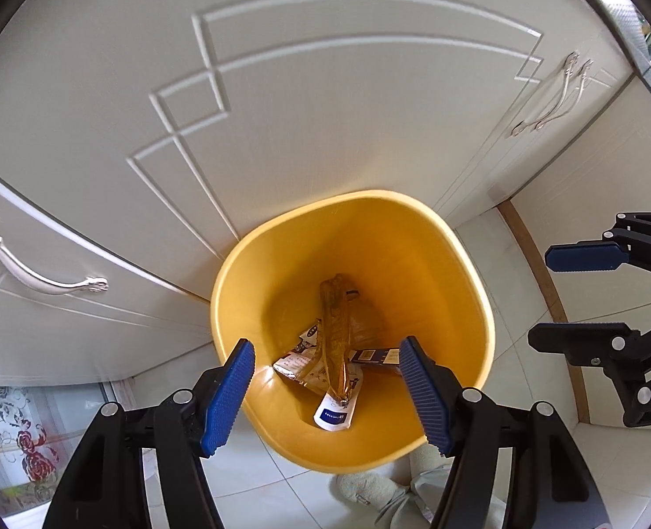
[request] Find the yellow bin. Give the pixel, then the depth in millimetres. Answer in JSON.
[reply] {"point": [470, 292], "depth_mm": 214}
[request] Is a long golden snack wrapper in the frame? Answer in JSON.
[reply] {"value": true}
